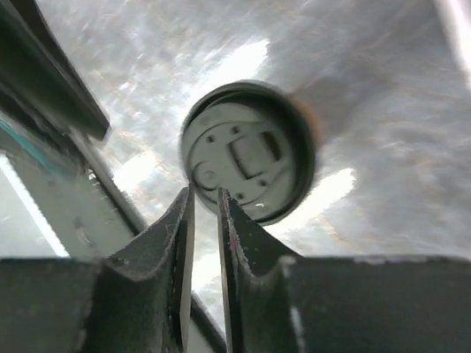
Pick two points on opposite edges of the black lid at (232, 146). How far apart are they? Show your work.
Real size ≈ 8.2 cm
Edge pixels: (182, 134), (313, 166)
Size in the image = √((313 - 182)² + (166 - 134)²) = 135 px
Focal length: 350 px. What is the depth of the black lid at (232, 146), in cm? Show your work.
Depth = focal length · real size / size in the image = 350 · 8.2 / 135 = 21.3 cm
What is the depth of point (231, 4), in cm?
28.8
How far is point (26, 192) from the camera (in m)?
0.46
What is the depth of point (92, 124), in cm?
12.2
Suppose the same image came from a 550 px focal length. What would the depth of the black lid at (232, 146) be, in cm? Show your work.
Depth = focal length · real size / size in the image = 550 · 8.2 / 135 = 33.4 cm
